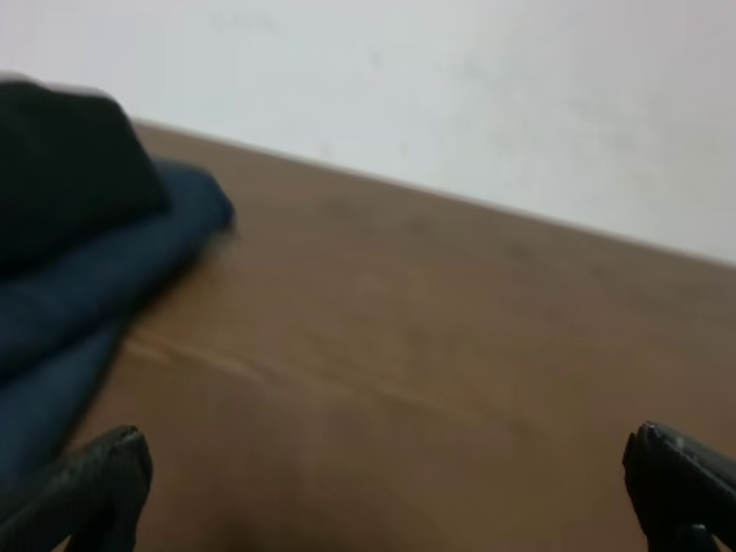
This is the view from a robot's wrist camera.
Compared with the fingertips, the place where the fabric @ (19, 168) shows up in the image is higher.
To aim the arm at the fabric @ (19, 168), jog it 7.5 inches to the left and 0.2 inches up.
